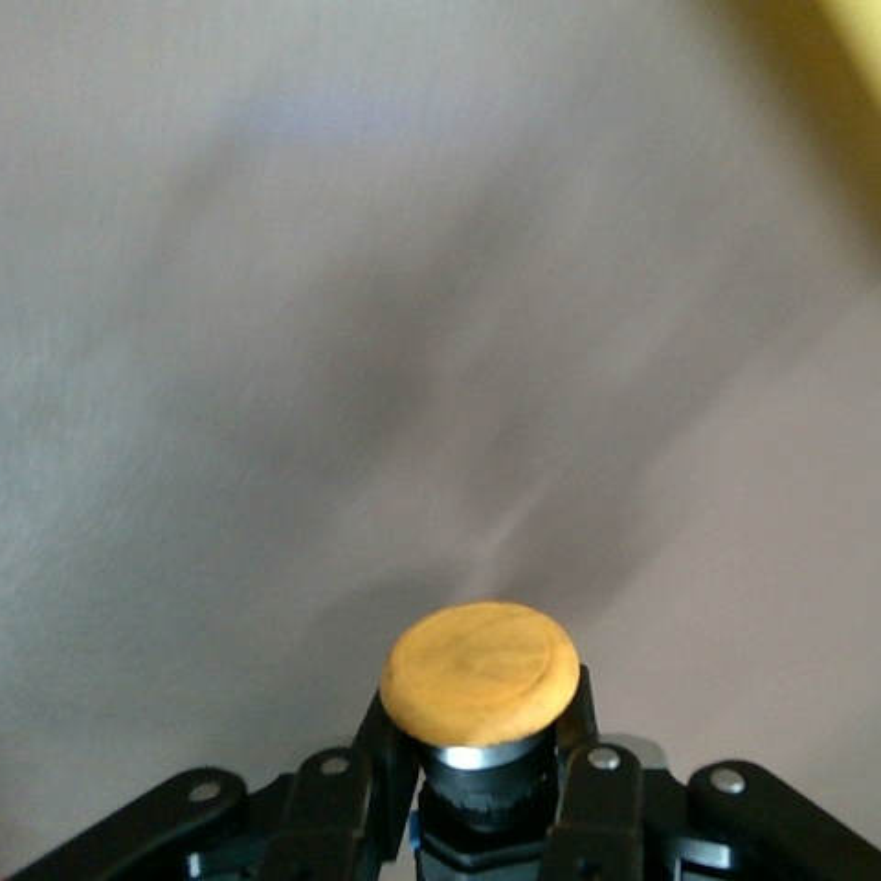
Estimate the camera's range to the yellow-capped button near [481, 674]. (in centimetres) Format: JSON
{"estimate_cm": 13.2}
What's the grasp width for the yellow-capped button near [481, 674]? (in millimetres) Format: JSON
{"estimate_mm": 38}
